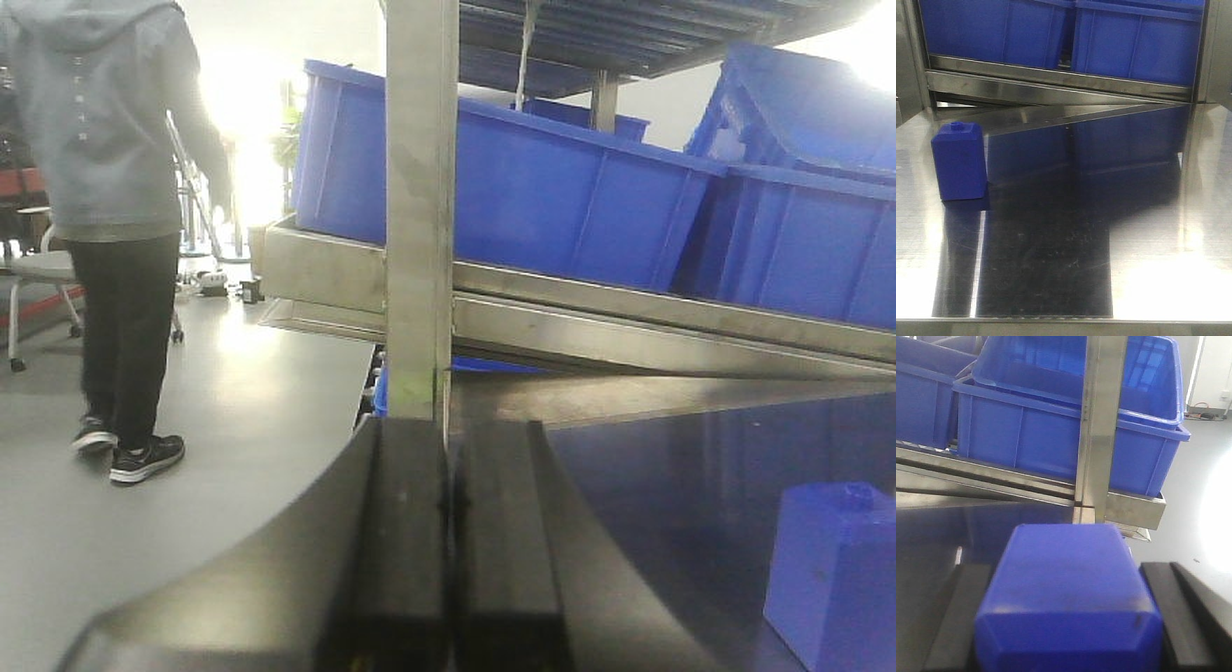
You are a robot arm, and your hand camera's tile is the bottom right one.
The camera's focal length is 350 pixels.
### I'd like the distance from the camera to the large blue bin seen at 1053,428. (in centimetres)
It's roughly 70.9 cm from the lens.

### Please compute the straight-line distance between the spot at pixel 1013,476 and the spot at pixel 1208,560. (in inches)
It's about 62.9 in.

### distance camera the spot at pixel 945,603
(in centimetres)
It's about 9.2 cm away.

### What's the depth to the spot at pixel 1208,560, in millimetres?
About 1980 mm from the camera.

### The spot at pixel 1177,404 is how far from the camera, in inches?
About 29.3 in from the camera.

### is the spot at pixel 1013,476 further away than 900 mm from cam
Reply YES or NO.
NO

